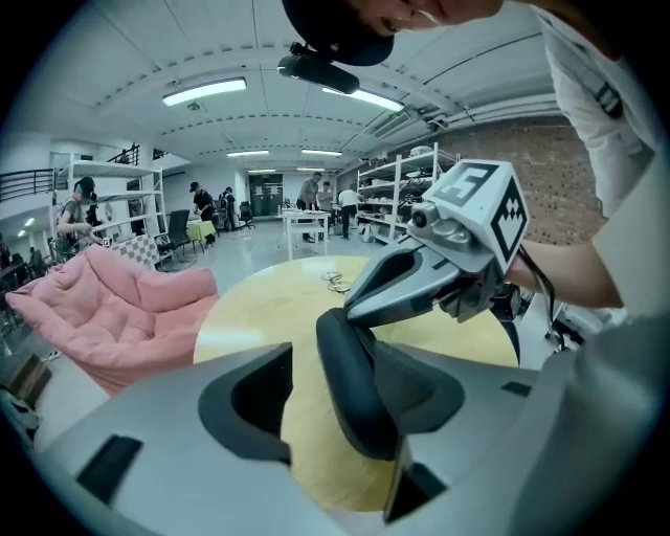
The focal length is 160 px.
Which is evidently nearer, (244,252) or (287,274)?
(287,274)

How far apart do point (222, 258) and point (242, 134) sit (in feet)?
10.874

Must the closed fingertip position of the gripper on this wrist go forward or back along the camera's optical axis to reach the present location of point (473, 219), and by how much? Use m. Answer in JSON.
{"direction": "back", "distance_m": 0.024}

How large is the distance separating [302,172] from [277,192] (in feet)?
3.754

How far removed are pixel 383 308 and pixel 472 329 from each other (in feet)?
0.832

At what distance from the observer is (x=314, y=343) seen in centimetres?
21.7

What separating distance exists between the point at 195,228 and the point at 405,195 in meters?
4.375

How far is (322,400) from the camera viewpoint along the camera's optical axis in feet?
0.459

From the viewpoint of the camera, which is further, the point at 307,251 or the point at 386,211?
the point at 386,211

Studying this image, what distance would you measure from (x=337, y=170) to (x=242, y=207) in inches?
146.70

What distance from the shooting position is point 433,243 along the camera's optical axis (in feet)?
0.449

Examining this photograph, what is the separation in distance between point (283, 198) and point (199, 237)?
3506mm

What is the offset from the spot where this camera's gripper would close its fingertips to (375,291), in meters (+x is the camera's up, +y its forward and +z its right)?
(0.030, 0.034, 0.032)

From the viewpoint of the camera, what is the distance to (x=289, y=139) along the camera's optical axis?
3821 mm

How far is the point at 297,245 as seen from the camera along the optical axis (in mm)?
3452

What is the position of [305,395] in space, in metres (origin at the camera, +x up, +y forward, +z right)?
(-0.143, 0.145, -0.030)

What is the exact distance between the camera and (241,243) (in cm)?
365.6

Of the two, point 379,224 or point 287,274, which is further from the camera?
point 379,224

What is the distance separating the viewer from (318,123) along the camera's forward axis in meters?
2.853

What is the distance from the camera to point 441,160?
2.090 m

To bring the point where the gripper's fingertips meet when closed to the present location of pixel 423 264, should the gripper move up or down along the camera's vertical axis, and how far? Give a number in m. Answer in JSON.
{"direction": "up", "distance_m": 0.055}

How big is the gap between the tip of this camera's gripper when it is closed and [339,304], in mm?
204

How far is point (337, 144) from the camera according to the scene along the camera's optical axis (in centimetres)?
423.4

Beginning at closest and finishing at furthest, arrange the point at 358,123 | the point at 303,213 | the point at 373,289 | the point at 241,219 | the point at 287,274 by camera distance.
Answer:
the point at 373,289
the point at 287,274
the point at 303,213
the point at 358,123
the point at 241,219

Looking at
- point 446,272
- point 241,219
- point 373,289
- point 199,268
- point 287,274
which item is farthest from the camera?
point 241,219

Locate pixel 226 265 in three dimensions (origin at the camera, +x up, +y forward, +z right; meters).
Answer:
(0.014, 2.391, -1.798)

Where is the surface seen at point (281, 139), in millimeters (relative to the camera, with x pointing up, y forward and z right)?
(3721, 3777, -1507)
